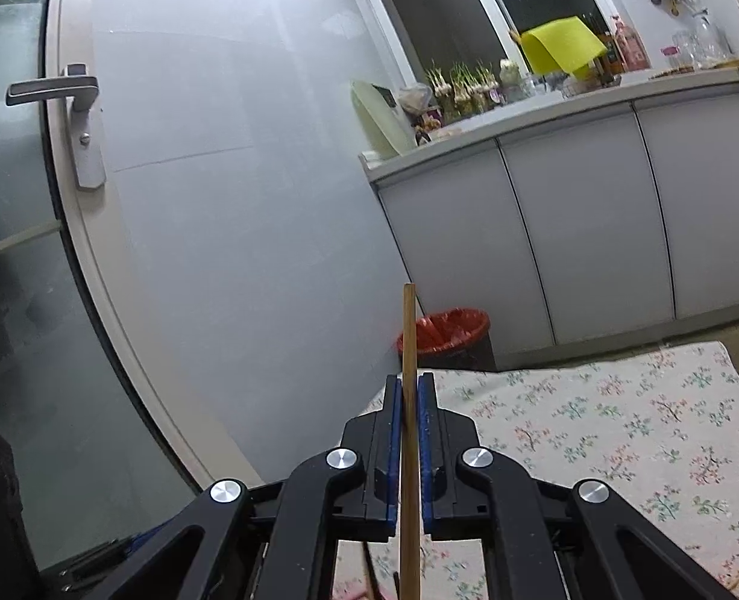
| depth excess of the spot at pixel x=533, y=127 over the spot at pixel x=201, y=272 | 25.1cm |
| Distance (the spot at pixel x=201, y=272, the spot at pixel x=292, y=376) | 26.3cm |
| depth to the spot at pixel x=604, y=366 | 49.6cm |
| depth of the spot at pixel x=313, y=243 | 83.4cm |
| the spot at pixel x=108, y=403 z-depth | 31.6cm |
| closer to viewer the spot at pixel x=292, y=376 vs the spot at pixel x=346, y=394 | The spot at pixel x=292, y=376 |
